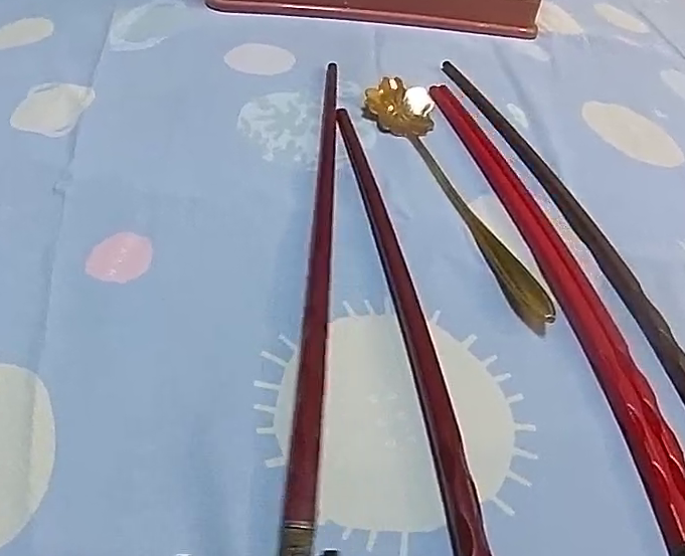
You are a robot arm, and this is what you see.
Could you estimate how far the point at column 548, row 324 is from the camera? 0.177 m
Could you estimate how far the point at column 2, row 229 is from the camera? 0.172 m
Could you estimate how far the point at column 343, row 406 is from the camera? 0.147 m
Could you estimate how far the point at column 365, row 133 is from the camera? 0.228 m
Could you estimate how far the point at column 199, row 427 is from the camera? 0.137 m
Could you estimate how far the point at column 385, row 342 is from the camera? 0.162 m
